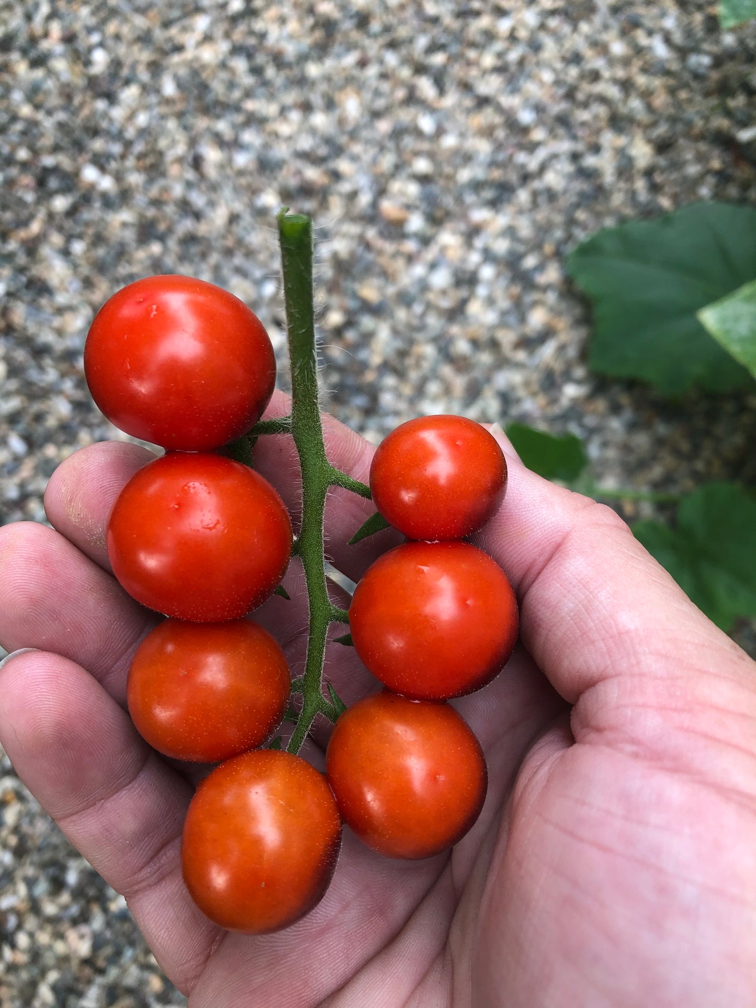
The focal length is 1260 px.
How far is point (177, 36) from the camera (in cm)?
28.3
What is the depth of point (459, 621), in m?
0.18
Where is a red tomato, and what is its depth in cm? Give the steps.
Pixel: (178, 364)
Edge pixels: (90, 330), (269, 396)
Size in pixels = √((269 - 90)² + (396 - 330)²) = 191 px
Physical size ≈ 2.7 cm
Distance from the camera = focal length × physical size / size in pixels = 1260 × 2.7 / 191 = 17.8 cm
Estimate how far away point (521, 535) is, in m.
0.20
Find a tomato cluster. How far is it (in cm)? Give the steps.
Pixel: (236, 564)
Edge pixels: (180, 276), (372, 846)
Size in pixels = √((372 - 180)² + (846 - 276)²) = 601 px
Physical size ≈ 8.5 cm
Distance from the camera = focal length × physical size / size in pixels = 1260 × 8.5 / 601 = 17.8 cm
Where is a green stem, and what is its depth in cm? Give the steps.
Pixel: (311, 460)
Edge pixels: (298, 214), (298, 750)
Size in pixels = 750 - 214 = 536 px
Physical size ≈ 8.1 cm
Distance from the camera = focal length × physical size / size in pixels = 1260 × 8.1 / 536 = 19.0 cm
